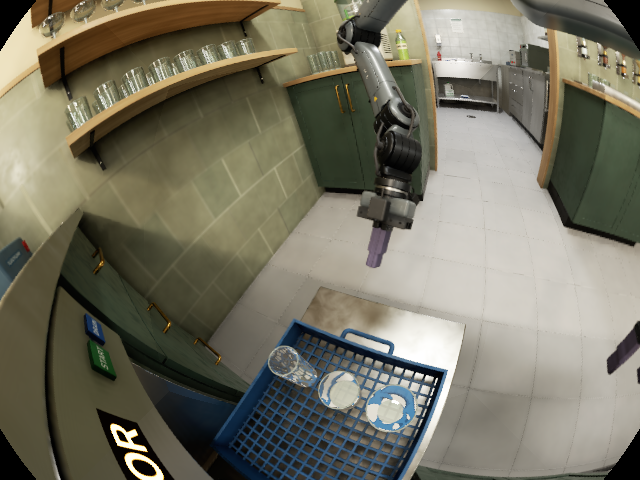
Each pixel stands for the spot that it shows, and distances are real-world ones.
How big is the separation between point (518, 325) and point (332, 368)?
0.846 metres

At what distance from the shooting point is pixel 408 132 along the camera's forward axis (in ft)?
1.134

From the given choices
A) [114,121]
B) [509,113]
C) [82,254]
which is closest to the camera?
[82,254]

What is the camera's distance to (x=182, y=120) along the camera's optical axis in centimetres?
73.5

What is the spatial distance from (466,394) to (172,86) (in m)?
1.488

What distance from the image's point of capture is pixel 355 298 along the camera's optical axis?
0.649 m

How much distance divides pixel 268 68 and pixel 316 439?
5.453 feet

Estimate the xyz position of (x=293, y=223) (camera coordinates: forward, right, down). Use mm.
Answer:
(1532, -183, -114)

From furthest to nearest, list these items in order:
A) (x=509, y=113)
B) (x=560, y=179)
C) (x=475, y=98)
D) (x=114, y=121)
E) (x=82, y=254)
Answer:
(x=475, y=98) > (x=509, y=113) > (x=560, y=179) > (x=114, y=121) > (x=82, y=254)

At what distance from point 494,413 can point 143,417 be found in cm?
99.0

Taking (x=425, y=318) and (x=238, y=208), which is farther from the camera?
(x=238, y=208)

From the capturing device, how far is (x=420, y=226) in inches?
49.29

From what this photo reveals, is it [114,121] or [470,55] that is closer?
[114,121]

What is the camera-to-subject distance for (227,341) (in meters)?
1.014

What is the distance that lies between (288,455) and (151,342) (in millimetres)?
383

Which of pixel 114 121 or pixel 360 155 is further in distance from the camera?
pixel 360 155

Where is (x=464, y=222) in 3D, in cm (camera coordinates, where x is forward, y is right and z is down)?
(117.0, 88.3, -10.7)

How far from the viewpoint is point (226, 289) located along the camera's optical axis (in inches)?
44.02

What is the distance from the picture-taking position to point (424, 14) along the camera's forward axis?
2278 mm

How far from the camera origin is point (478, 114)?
8.644 feet

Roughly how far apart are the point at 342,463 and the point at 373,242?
518 mm

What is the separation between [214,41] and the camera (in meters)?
0.702

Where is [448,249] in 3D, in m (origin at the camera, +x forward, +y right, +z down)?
(1.072, 0.694, 0.051)
